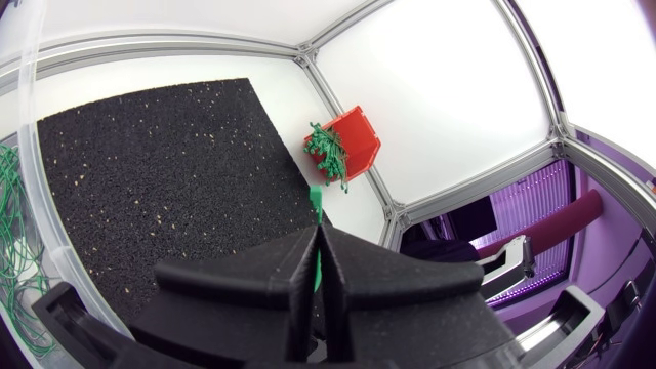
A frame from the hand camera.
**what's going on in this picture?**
a gripper with black fingers is over a workspace with a speckled black mat, a red bin of green strands and a clear container of more green strands.

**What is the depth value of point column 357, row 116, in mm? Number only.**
685

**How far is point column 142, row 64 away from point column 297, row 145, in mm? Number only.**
401

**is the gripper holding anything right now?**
yes, a thin green strip

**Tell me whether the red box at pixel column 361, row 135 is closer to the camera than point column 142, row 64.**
No.

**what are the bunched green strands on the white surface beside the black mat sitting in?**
a red bin

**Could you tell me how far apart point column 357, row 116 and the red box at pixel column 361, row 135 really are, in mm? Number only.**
61

